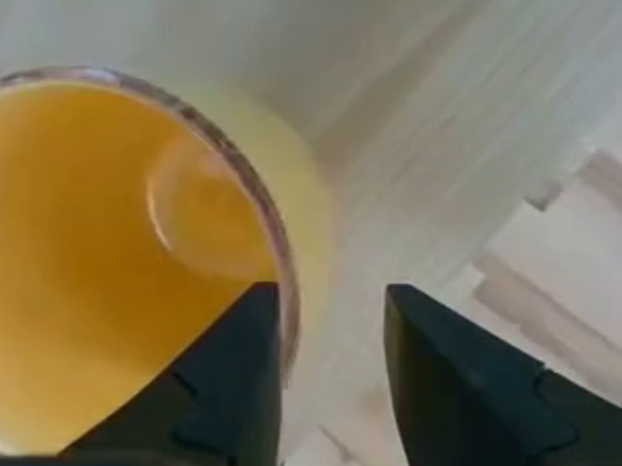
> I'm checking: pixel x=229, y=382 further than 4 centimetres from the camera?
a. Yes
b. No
a. Yes
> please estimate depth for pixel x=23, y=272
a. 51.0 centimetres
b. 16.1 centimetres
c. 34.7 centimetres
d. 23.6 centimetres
b. 16.1 centimetres
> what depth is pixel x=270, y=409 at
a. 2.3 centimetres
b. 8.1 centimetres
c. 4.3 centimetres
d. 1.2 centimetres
b. 8.1 centimetres
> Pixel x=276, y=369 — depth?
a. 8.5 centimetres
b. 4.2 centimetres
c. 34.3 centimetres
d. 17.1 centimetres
a. 8.5 centimetres
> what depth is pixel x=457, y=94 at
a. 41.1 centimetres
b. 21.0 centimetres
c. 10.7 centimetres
b. 21.0 centimetres
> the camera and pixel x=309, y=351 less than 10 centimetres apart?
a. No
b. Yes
a. No
